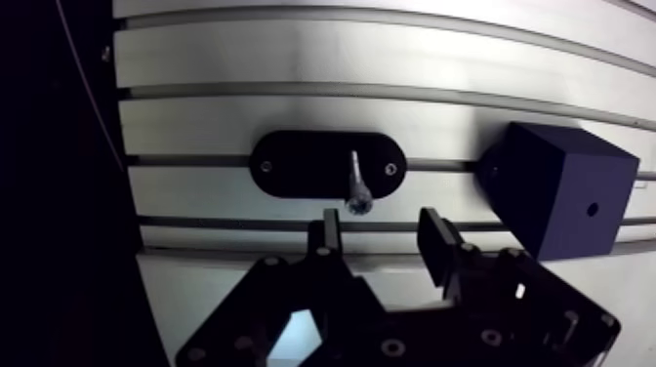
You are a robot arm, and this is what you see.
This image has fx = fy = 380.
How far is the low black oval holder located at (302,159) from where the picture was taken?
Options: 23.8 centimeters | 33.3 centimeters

23.8 centimeters

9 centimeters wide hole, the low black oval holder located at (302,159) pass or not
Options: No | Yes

Yes

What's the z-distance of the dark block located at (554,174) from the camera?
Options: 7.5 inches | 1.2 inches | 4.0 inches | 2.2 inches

7.5 inches

